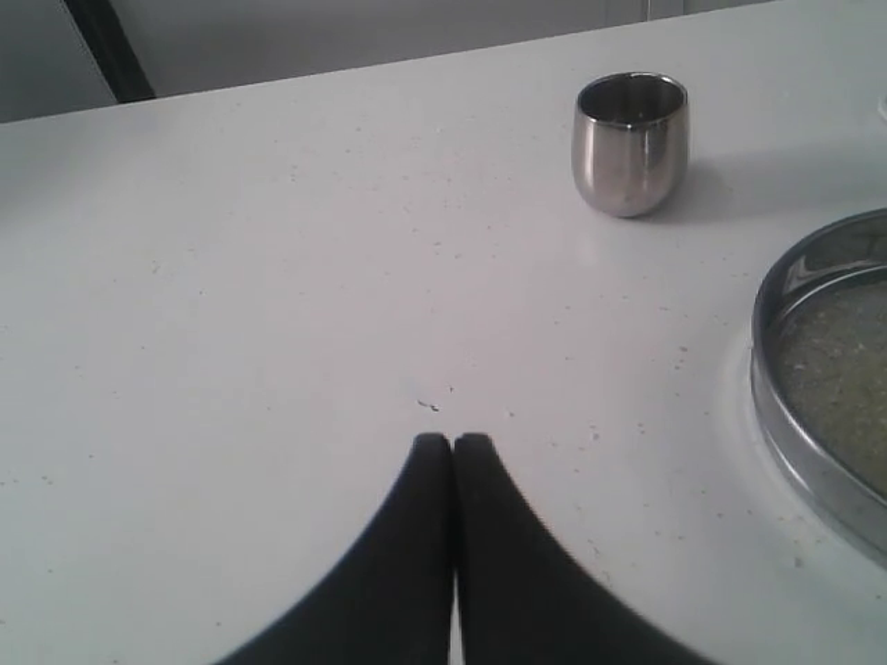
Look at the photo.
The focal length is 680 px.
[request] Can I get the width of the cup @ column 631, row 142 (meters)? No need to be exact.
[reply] 0.07 m.
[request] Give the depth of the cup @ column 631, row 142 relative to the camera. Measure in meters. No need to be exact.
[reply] 0.42 m.
